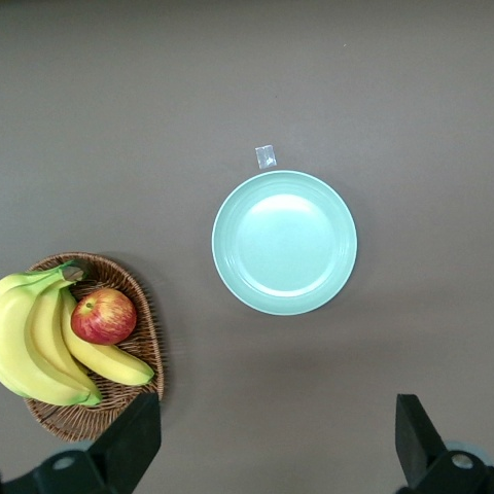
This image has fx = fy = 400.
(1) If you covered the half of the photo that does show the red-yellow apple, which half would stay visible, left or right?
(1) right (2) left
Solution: (1)
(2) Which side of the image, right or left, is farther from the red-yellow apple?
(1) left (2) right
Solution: (2)
